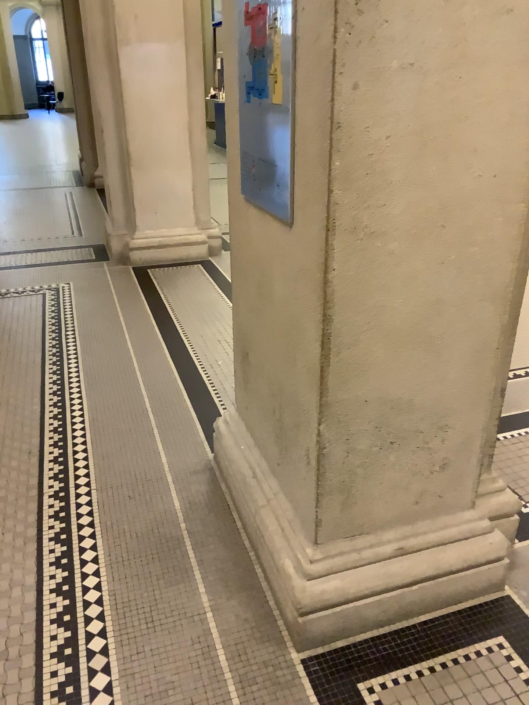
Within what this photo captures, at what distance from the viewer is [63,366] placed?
134 inches

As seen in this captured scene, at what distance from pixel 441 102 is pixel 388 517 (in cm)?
115

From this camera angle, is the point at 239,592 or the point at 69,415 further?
the point at 69,415

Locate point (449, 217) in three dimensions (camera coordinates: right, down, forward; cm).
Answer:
(44, -30, 140)

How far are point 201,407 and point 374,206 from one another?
6.05 feet

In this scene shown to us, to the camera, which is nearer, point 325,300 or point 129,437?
point 325,300

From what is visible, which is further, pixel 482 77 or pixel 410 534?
pixel 410 534

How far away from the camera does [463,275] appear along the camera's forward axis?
4.87 feet

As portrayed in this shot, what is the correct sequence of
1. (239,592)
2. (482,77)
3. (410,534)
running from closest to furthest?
(482,77) < (410,534) < (239,592)

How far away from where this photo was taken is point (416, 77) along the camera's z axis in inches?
48.5

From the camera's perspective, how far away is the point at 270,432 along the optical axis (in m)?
1.97

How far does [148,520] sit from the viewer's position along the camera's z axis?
2213mm

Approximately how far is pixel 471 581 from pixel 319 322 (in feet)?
3.35

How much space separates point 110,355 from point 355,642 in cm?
229

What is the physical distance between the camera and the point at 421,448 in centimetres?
168

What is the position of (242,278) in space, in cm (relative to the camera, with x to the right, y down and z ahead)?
(-7, -24, 209)

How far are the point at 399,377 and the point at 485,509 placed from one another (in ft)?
2.29

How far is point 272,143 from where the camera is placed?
59.5 inches

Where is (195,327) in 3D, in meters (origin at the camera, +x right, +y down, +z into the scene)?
(-0.45, -0.11, 3.85)

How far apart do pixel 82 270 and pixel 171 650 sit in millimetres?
3813

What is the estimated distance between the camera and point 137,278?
15.6 ft

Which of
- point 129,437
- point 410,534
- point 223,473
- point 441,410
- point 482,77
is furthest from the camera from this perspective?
point 129,437

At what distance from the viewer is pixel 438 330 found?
1529 mm
